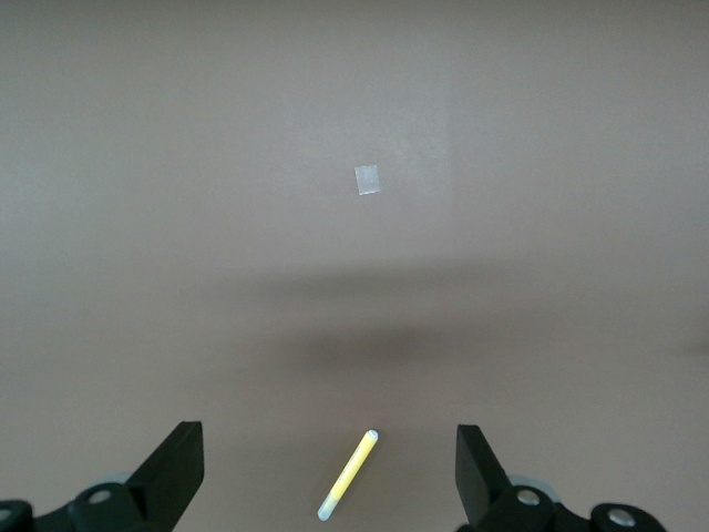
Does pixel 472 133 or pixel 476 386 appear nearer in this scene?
pixel 472 133

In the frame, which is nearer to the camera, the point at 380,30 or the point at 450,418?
the point at 380,30

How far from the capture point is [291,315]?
49.8 cm

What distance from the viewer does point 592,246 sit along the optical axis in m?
0.471

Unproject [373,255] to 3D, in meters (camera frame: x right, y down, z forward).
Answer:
(0.018, -0.017, 0.483)

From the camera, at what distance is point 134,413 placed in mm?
527

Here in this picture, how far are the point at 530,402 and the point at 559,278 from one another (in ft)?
0.494

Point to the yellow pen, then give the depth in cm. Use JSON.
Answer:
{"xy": [349, 477], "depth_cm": 51.7}

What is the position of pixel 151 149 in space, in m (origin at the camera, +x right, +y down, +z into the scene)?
(-0.229, -0.135, 0.474)

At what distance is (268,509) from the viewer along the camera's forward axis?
0.541 meters

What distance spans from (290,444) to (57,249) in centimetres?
36.0

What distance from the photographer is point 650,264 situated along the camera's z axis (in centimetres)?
47.1

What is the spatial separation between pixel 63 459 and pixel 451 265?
54.2cm

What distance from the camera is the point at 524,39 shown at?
440mm

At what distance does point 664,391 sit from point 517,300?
8.07 inches

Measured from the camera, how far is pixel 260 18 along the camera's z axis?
0.447 metres

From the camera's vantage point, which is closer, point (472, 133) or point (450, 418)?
point (472, 133)

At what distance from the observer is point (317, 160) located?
46.8 cm
